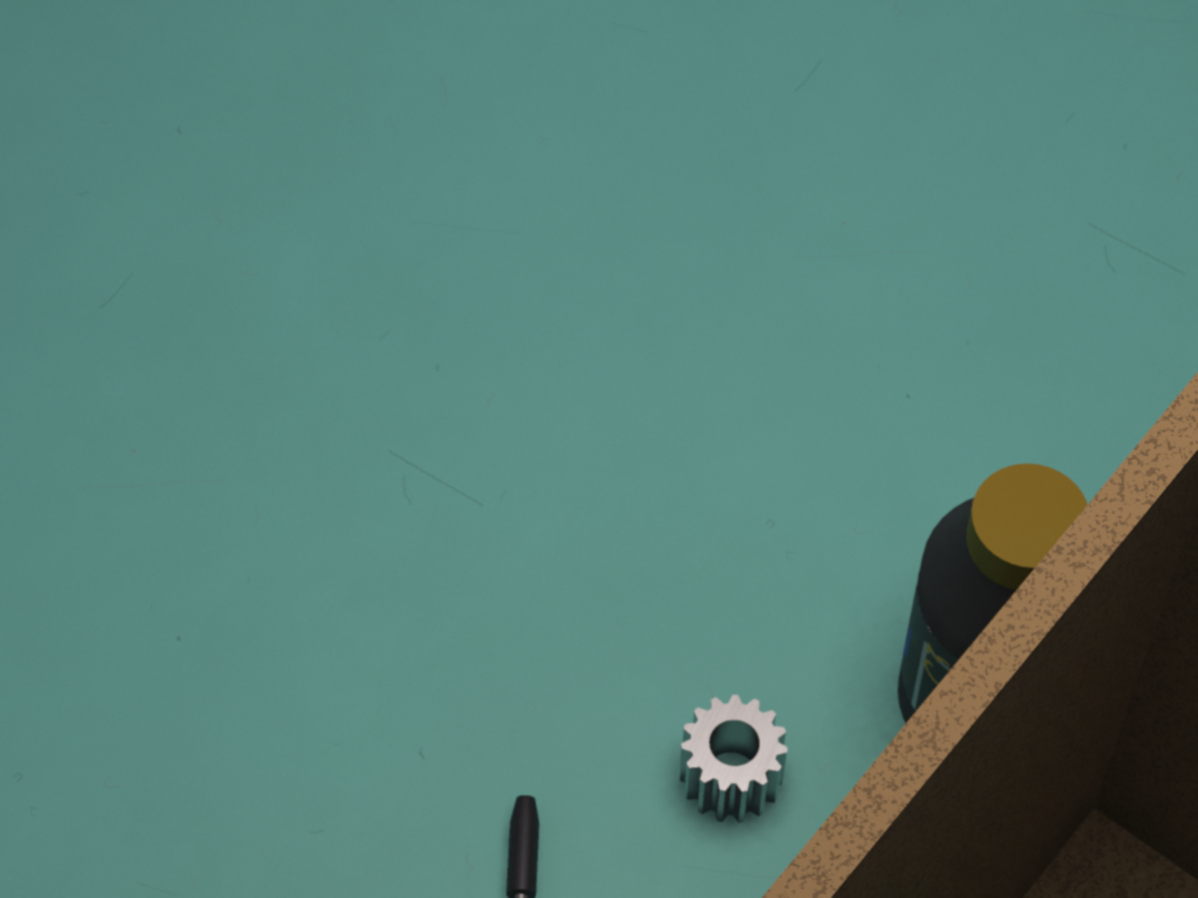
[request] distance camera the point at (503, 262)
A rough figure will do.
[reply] Roughly 1006 mm
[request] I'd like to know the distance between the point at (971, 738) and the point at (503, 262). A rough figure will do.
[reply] Roughly 345 mm
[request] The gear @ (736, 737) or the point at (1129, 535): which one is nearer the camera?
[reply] The point at (1129, 535)
